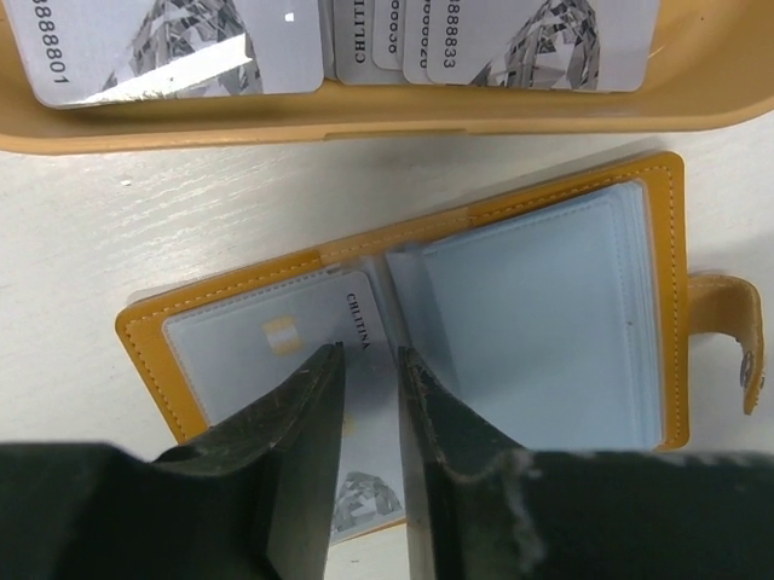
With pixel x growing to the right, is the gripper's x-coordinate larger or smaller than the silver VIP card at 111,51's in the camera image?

larger

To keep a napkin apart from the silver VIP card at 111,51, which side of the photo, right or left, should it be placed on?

right

